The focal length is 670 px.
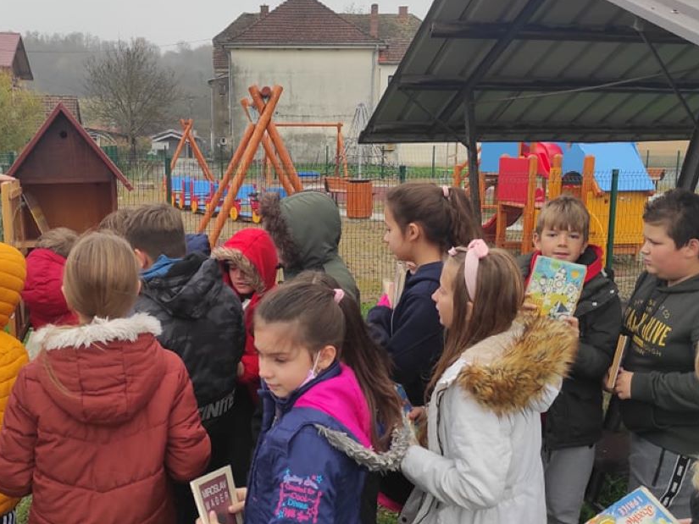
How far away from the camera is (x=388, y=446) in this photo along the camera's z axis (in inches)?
76.8

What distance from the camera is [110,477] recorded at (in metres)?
2.01

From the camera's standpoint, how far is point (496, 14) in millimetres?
3999

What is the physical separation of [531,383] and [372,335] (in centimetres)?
64

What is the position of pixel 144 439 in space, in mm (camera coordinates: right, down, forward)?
(-643, 559, 2053)

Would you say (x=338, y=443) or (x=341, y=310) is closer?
(x=338, y=443)

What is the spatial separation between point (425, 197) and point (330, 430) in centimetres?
125

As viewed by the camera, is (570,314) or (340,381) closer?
(340,381)

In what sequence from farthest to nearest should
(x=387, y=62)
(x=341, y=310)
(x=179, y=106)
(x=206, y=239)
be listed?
(x=179, y=106)
(x=387, y=62)
(x=206, y=239)
(x=341, y=310)

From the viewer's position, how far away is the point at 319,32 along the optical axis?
132 ft

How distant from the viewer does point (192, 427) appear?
7.01ft

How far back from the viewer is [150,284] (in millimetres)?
2314

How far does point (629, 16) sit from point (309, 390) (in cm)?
349

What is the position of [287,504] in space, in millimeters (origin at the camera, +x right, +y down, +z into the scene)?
(-151, 590, 1617)

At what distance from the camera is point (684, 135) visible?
6.40 metres

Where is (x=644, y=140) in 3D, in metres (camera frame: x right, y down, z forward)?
(2.78, -1.15, 6.69)

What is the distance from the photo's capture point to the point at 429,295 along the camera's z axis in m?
2.50

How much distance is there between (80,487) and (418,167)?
31818 millimetres

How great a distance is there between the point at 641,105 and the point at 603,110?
30cm

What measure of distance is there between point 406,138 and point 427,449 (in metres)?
3.83

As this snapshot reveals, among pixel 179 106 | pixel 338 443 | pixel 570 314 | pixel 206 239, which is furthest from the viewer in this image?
pixel 179 106

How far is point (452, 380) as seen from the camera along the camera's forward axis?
196 centimetres

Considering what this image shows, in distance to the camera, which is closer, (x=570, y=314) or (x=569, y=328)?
(x=569, y=328)
